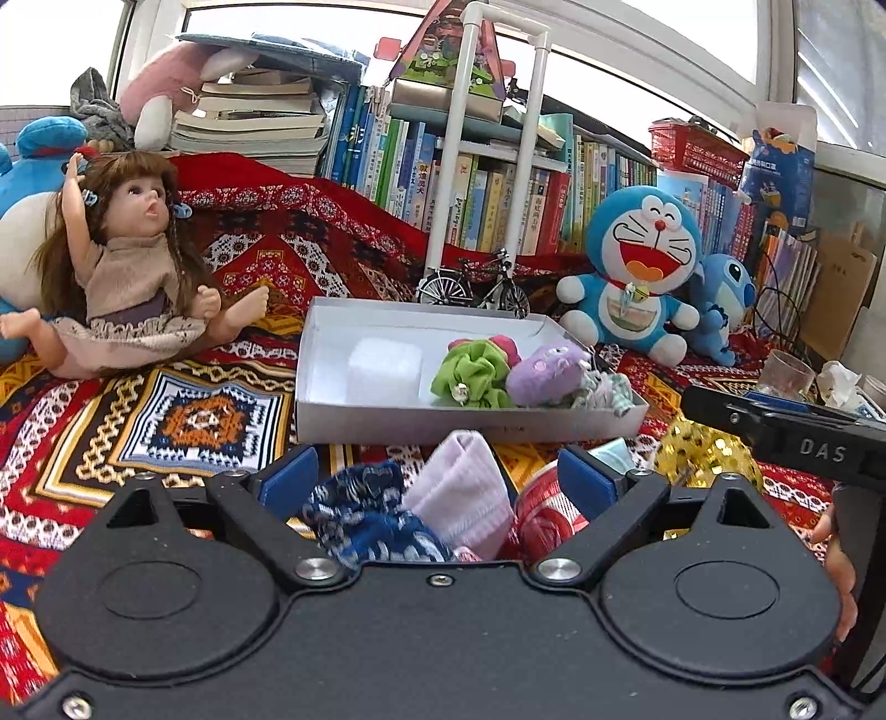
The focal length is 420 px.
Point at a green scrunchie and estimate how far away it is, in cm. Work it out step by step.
Position in the image: (478, 363)
Endpoints: (436, 374), (506, 374)
Size in the image = 506 - 436 = 70 px
Actual size ~ 5.7 cm
Depth = focal length * actual size / size in the image = 420 * 5.7 / 70 = 34.2 cm
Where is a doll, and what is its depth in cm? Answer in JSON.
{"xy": [137, 298], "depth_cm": 27.8}
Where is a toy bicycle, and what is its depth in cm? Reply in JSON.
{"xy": [447, 286], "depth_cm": 53.1}
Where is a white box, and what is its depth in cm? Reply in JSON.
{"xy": [336, 323], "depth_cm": 45.9}
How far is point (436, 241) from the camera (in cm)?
52.1
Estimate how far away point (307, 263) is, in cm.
47.9
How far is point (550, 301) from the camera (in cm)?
59.5
